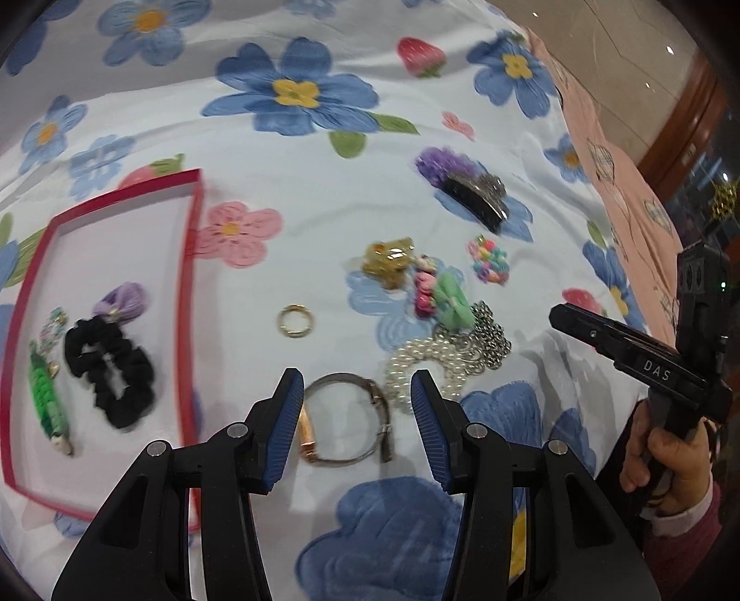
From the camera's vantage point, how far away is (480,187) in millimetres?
302

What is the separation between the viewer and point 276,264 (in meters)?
0.217

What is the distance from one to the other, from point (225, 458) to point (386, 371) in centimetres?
13.7

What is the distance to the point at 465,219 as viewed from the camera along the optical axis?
11.58 inches

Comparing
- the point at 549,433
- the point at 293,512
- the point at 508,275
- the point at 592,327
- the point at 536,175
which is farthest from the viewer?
the point at 536,175

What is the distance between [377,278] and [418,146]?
0.862 ft

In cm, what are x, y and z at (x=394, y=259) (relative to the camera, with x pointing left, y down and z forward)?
(-2.9, -3.5, 21.9)

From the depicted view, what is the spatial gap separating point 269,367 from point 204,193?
7.40 inches

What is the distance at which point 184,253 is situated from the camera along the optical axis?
0.573 feet

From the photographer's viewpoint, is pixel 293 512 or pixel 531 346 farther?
pixel 531 346

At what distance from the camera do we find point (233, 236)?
0.224 metres

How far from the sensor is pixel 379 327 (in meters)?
0.208

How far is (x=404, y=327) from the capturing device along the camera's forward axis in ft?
0.703

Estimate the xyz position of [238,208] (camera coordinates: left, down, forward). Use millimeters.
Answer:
(111, -89, 240)

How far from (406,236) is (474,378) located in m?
0.143

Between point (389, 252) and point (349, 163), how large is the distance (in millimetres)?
149

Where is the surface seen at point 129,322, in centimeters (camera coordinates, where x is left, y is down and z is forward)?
(17.1, 1.4, 16.5)

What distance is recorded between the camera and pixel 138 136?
9.59 inches

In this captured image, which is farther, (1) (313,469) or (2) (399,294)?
(2) (399,294)

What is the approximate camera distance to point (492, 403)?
0.171m

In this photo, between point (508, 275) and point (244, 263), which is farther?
point (508, 275)

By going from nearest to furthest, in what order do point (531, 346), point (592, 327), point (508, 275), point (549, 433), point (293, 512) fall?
point (293, 512)
point (592, 327)
point (549, 433)
point (531, 346)
point (508, 275)

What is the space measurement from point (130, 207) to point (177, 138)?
0.114m
